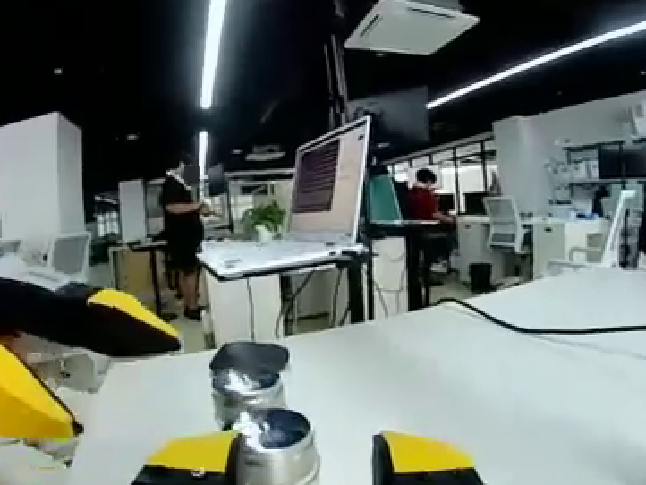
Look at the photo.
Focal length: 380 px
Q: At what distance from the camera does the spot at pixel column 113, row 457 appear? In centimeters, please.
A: around 24.6 cm
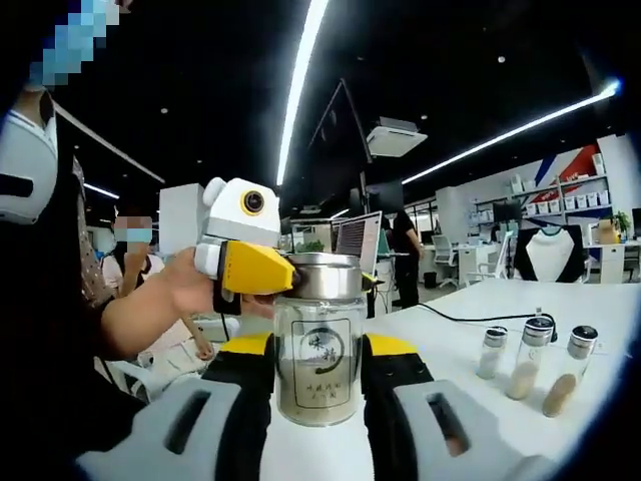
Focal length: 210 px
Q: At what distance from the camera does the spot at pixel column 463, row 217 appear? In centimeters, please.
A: around 477.1 cm
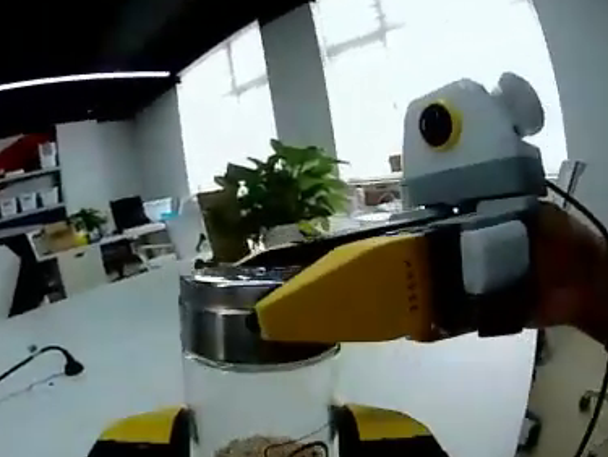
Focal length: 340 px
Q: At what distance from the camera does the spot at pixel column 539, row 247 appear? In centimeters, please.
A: around 12.7 cm
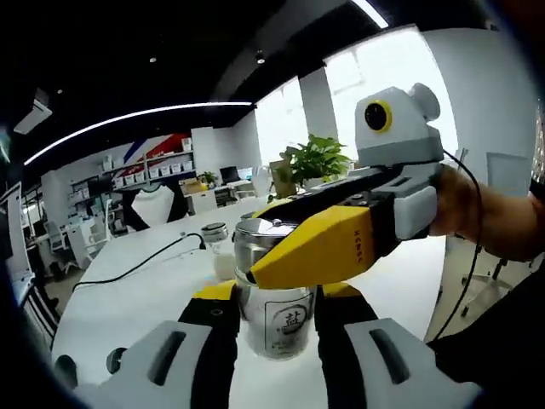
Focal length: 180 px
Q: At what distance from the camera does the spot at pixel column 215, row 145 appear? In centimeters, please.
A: around 499.3 cm
